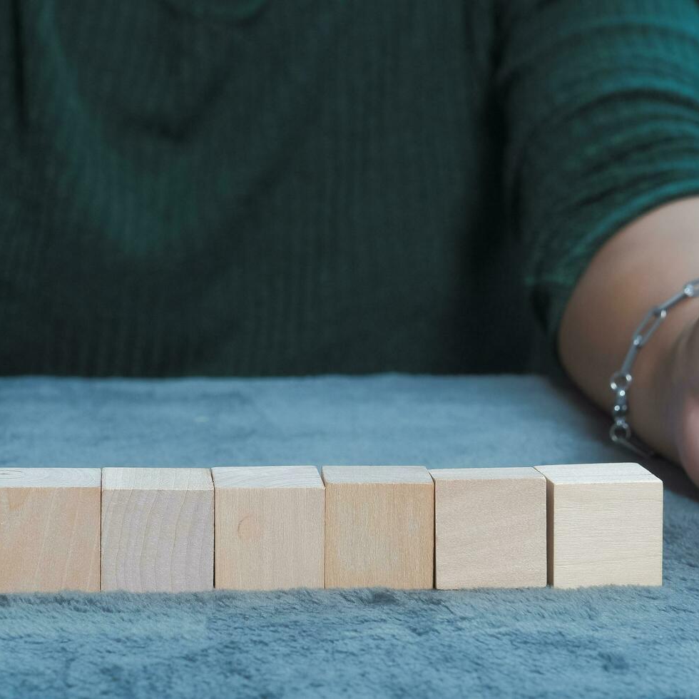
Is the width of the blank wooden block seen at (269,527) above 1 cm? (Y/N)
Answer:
Y.
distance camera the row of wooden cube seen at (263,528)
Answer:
36.3 cm.
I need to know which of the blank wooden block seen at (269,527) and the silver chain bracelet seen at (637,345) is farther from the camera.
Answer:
The silver chain bracelet.
